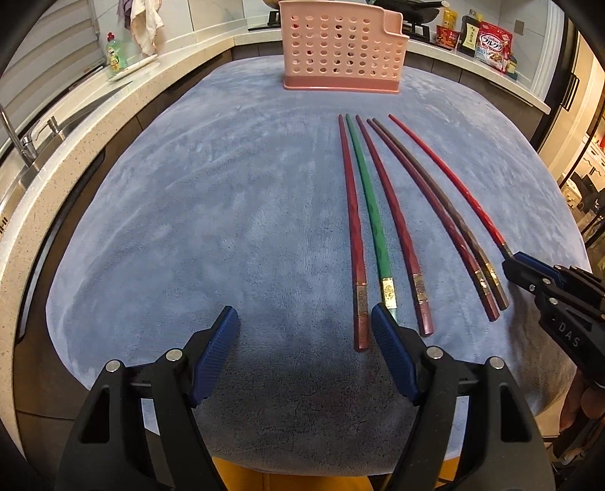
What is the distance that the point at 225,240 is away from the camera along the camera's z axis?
0.501 ft

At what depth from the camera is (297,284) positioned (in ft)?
0.449

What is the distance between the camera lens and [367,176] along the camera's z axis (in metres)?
0.182

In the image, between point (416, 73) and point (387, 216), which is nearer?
point (387, 216)

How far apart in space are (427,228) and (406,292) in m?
0.056

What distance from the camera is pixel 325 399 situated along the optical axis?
0.102 meters

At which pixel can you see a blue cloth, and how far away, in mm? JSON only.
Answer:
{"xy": [226, 211], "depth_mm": 165}

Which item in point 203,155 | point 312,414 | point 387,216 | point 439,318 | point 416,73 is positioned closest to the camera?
point 312,414

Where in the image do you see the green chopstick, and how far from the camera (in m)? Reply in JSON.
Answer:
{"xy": [373, 211], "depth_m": 0.163}

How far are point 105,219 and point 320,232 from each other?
8.21 inches

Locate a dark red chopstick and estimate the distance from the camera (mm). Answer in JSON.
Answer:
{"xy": [353, 234], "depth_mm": 152}

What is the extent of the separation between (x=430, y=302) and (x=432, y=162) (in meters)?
0.147

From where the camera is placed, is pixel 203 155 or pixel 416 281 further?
pixel 203 155

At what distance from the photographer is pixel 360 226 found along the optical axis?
156 millimetres

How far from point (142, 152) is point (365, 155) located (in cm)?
25.8

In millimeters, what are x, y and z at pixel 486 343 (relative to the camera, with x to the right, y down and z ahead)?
(124, 67, 110)

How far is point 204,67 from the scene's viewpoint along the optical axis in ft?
1.385

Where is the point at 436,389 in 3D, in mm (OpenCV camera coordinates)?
(41, 45, 53)

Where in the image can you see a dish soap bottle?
(115, 52)

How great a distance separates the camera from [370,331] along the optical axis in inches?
4.74

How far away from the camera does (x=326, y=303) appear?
131mm
